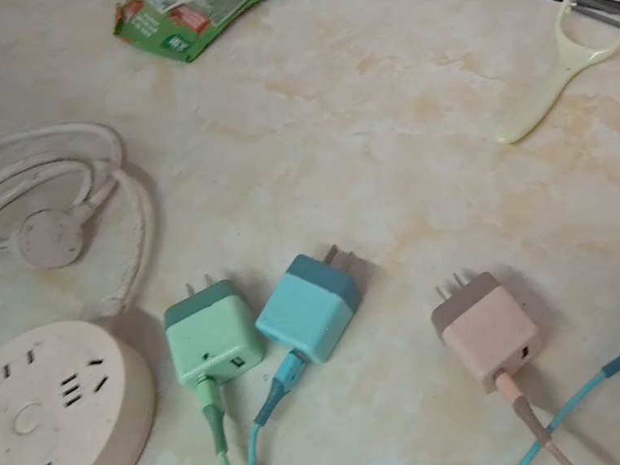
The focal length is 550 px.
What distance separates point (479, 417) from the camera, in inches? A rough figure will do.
11 in.

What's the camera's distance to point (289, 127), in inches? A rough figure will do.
17 in.

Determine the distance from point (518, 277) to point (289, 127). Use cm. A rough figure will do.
21 cm.

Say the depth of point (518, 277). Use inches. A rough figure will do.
12 in.

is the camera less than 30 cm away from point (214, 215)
No.

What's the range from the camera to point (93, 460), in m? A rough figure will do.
0.31 m.

